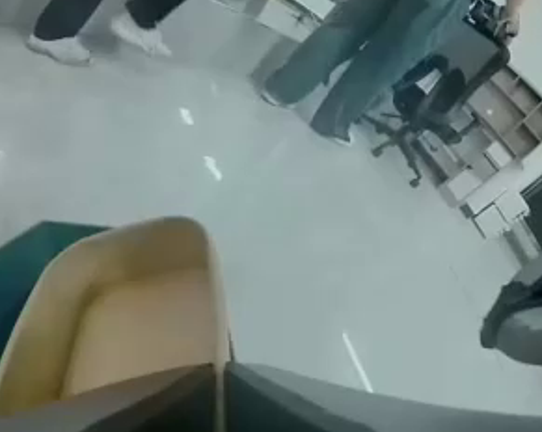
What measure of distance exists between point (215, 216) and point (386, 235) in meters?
0.84

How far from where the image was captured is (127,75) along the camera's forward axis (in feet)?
2.83

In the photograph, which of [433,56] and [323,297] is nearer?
[323,297]

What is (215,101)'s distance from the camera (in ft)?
3.54

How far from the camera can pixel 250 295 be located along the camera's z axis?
2.046ft

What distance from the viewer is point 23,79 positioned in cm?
58.1

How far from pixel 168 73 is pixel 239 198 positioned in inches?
25.67

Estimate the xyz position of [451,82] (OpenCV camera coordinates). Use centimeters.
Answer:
(108.5, -77.5, 148.0)

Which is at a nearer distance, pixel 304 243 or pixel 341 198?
pixel 304 243

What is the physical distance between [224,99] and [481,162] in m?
2.29

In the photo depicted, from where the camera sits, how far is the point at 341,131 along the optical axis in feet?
4.94

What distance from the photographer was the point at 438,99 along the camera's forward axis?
154.7 centimetres

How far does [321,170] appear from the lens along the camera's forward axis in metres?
1.23

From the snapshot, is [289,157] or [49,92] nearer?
[49,92]

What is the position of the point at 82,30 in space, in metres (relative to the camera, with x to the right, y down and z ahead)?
(-0.722, -0.760, 0.850)

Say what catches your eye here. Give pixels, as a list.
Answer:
- container (123, 302)

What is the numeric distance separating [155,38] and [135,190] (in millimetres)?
603

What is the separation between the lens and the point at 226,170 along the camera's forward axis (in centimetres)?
84.8
